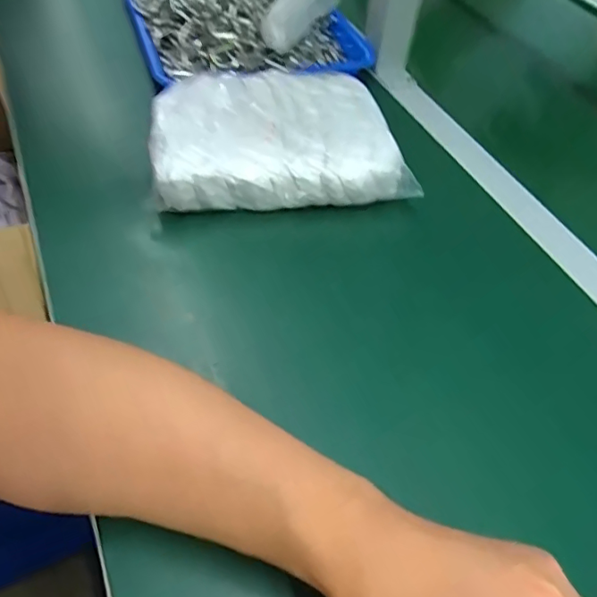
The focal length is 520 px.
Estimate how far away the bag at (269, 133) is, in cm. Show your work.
Edge pixels: (147, 147), (392, 134)
Physical size ≈ 22.7 cm
Size in pixels = √((392 - 147)² + (147 - 134)²) = 245 px
Distance from the camera = focal length × physical size / size in pixels = 520 × 22.7 / 245 = 48.2 cm
